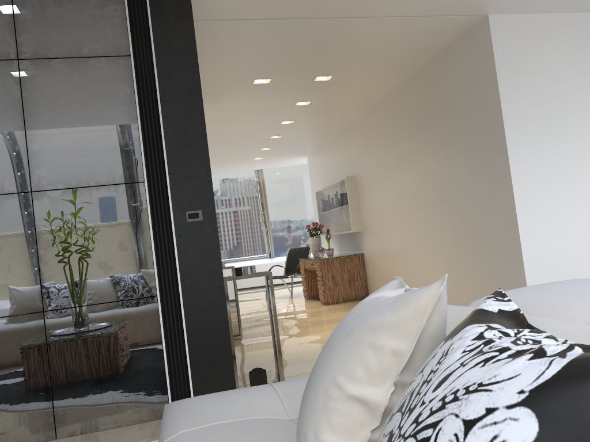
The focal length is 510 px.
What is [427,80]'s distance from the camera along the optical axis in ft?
19.1

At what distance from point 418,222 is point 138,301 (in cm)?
400

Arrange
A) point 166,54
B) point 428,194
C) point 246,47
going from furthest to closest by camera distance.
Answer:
1. point 428,194
2. point 246,47
3. point 166,54

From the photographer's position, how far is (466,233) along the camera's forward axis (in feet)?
17.7

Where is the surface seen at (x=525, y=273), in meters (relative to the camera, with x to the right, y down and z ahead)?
(2.04, 0.47, 4.54)

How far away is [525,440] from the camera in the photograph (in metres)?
0.53

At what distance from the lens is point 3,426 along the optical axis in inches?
125

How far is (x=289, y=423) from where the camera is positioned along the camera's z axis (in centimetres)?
168

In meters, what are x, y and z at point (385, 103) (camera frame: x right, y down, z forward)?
(1.23, -1.61, 6.98)

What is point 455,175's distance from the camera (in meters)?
5.47

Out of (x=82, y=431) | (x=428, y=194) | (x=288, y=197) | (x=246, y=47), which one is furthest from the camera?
(x=288, y=197)

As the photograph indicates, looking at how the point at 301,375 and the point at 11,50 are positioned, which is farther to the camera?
the point at 301,375

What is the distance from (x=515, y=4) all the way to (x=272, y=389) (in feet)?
13.4

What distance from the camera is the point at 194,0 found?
373cm

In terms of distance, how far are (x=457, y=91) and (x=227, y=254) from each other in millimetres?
9534

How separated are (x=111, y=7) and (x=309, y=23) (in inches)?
64.7

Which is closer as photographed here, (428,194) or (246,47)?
(246,47)

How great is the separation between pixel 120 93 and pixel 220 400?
2352 mm

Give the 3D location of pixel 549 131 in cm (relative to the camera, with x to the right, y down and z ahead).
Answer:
(234, -82, 470)

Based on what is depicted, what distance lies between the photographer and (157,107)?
3.53 metres

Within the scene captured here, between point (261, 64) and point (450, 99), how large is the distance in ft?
6.63

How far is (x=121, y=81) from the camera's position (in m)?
3.48
